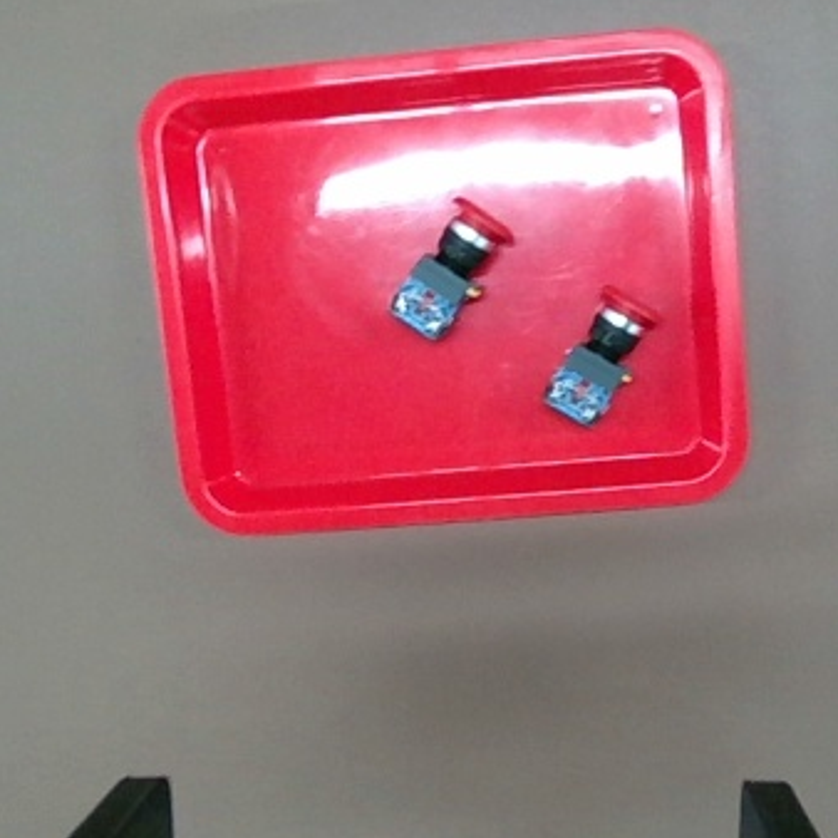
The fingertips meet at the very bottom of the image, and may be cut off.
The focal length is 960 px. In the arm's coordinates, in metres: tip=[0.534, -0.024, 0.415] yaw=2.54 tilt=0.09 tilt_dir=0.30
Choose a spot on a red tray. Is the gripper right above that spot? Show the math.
Red tray: pixel (318, 378)
Spot straight below the gripper: (544, 427)
Gap right in the image ~ -0.136 m
Gap up in the image ~ 0.033 m
Image right, in the arm's axes = (cos(yaw), sin(yaw)) = (cos(2.54), sin(2.54)) = (-0.824, 0.566)
Image up, in the arm's axes = (-sin(yaw), cos(yaw)) = (-0.566, -0.824)
Move = gap right * image right + gap up * image up = -0.136 * (-0.824, 0.566) + 0.033 * (-0.566, -0.824) = (0.093, -0.104) m
New position = tip + move = (0.534, -0.024) + (0.093, -0.104) = (0.627, -0.128) m
Distance to move = sqrt(0.093**2 + (-0.104)**2) = 0.140 m
Lined up (within 0.02 m)? 0.140 >= 0.02, so no
